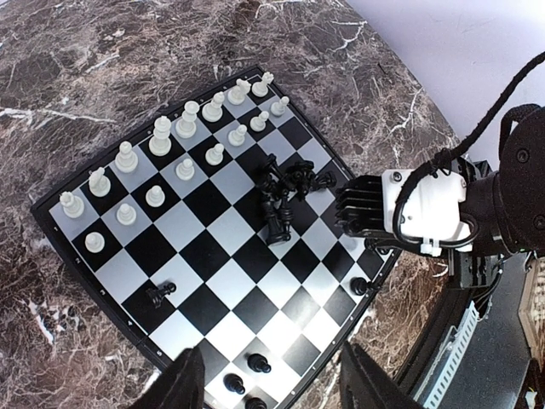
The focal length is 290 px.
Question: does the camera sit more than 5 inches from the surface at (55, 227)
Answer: Yep

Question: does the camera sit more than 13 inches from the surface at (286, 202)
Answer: Nope

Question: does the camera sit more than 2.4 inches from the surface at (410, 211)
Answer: Yep

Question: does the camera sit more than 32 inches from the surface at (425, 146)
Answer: Nope

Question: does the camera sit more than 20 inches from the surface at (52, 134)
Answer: Nope

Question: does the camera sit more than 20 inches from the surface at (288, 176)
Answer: Nope

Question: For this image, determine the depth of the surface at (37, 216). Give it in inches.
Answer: Approximately 7.4 inches

